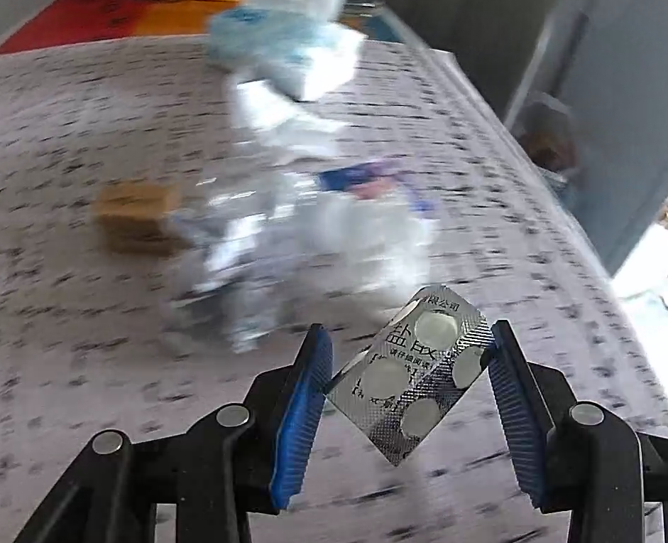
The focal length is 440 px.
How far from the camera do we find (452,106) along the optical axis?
42.2 cm

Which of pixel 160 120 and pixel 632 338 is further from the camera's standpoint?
pixel 160 120

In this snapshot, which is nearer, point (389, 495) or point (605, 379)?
point (389, 495)

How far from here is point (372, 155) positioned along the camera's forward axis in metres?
0.337

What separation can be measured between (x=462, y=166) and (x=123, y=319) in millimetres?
280

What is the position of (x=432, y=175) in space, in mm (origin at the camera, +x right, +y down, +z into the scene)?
(77, -75, 330)

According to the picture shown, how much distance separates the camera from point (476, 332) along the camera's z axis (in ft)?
0.339

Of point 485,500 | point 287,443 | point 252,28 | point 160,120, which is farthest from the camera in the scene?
point 252,28

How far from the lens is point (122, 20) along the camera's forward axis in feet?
1.639

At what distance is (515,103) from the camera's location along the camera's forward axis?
2.306ft

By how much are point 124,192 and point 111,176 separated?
0.073 m

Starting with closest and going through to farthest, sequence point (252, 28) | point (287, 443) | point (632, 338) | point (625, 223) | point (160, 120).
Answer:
point (287, 443), point (632, 338), point (160, 120), point (252, 28), point (625, 223)

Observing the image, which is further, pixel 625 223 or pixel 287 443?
pixel 625 223

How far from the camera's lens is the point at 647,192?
919 millimetres

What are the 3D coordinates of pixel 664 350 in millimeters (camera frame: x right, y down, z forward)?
(1065, 297, 1120)

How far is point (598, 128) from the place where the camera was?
1038 millimetres

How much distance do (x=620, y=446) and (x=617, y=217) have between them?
4.072ft

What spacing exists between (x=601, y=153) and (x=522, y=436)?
1264 mm

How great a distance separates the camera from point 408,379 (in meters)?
0.099

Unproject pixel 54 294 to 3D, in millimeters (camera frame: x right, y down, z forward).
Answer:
(-161, 17, 213)

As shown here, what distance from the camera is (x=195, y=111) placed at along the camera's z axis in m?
0.349

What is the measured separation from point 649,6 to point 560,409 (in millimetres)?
1222

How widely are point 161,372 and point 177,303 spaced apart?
39 millimetres
